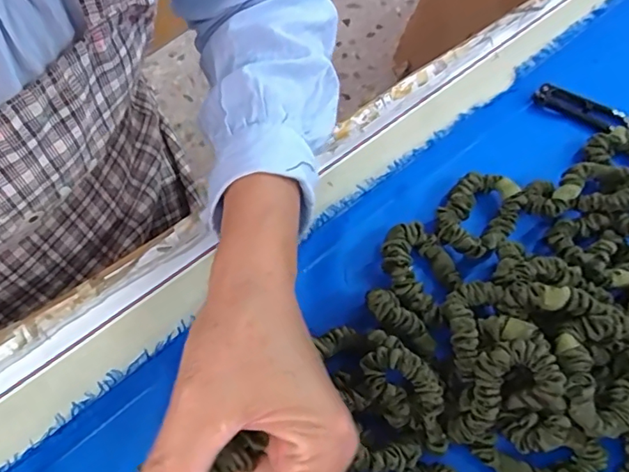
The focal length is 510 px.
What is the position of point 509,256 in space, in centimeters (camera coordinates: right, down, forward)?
(12.2, 1.5, 35.1)

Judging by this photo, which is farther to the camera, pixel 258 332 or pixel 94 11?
pixel 94 11

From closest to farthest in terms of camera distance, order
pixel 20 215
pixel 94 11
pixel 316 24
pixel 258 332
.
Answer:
pixel 258 332
pixel 94 11
pixel 20 215
pixel 316 24

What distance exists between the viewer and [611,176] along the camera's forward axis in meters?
0.396

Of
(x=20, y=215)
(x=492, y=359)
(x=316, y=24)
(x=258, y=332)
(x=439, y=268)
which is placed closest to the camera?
(x=258, y=332)

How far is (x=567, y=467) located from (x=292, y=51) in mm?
289

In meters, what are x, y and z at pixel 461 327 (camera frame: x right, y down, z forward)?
(0.082, 0.053, 0.304)

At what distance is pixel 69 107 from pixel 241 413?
6.81 inches

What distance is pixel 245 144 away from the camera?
10.41 inches

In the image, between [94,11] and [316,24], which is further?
[316,24]

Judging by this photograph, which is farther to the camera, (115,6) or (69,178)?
(69,178)

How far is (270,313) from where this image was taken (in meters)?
0.214

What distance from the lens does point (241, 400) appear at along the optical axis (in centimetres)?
19.4

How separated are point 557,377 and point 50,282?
1.115 ft

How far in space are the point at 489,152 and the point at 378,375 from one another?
201mm

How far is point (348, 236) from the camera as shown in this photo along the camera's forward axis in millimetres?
358

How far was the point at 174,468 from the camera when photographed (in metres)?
0.176

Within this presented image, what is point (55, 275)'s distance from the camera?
369mm

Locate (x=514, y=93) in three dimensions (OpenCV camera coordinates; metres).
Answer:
(0.153, -0.110, 0.436)

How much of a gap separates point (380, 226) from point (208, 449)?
0.213 meters

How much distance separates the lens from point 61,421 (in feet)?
0.872

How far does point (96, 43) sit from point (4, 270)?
18.9 centimetres

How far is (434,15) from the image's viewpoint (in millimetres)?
1159
